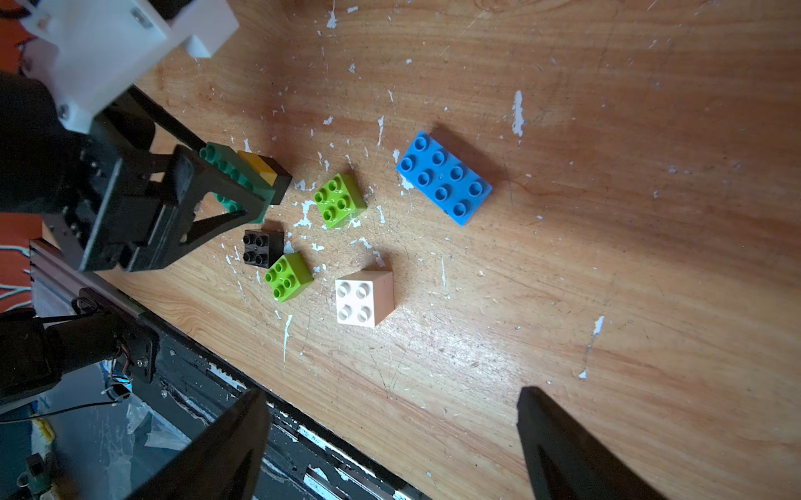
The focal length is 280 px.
In the gripper's forward direction, the gap from the tips to the black cube located at column 262, row 247 measures 179 mm.
To line the gripper up with the blue brick located at column 444, row 178, it should move 35 mm to the right and 40 mm up.
Compared with the jaws, the white cube located at column 363, row 298 is off to the left.
